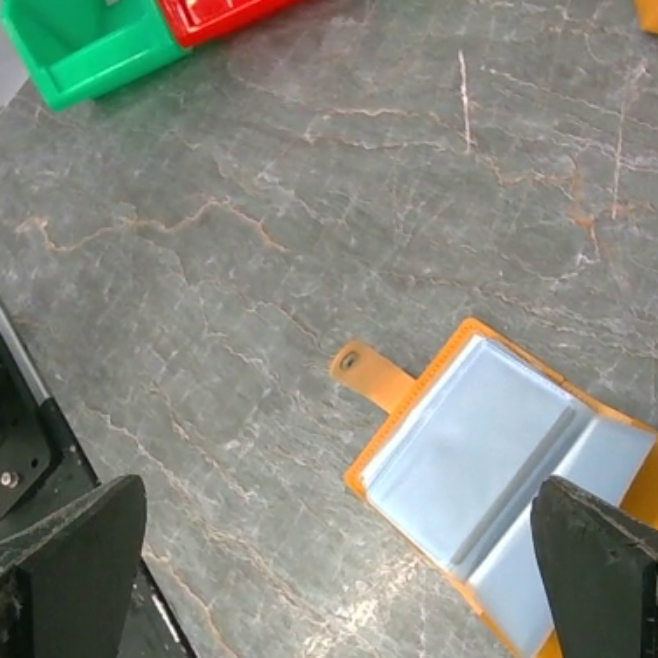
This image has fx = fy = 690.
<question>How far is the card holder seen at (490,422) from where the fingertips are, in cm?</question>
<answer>17.5 cm</answer>
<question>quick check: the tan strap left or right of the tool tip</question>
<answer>right</answer>
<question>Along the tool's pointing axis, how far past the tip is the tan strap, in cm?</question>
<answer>16.4 cm</answer>
